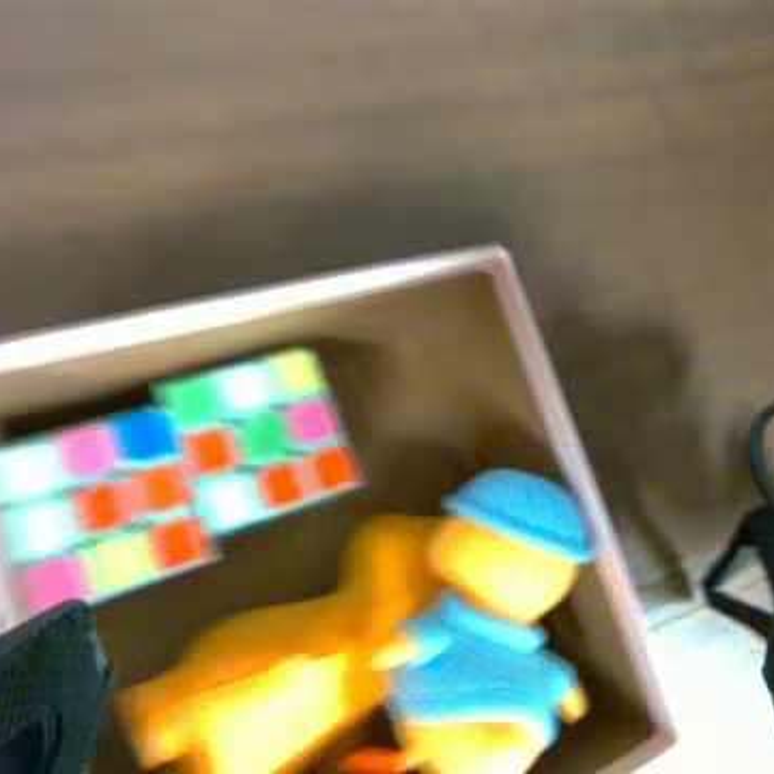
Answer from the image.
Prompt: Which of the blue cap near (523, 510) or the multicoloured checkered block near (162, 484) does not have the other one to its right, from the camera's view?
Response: the blue cap

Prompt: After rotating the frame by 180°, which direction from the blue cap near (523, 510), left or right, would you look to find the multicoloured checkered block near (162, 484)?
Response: right

